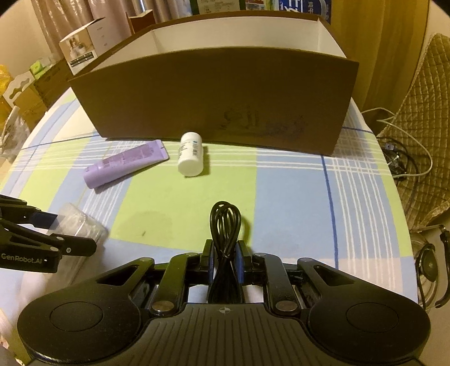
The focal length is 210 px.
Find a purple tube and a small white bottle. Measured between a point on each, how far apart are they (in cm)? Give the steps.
Purple tube: pixel (114, 167), depth ≈ 22.2 cm
Small white bottle: pixel (189, 153), depth ≈ 21.1 cm
Gap across the image ≈ 9.4 cm
Depth gap = 22.2 - 21.1 = 1.1 cm
Distance = √(gap across the image² + depth gap²) = √(9.4² + 1.1²) = 9.5 cm
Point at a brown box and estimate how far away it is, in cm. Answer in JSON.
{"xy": [270, 79], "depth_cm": 15.9}
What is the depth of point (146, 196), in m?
0.22
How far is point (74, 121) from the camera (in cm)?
36.3
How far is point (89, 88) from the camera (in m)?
0.20
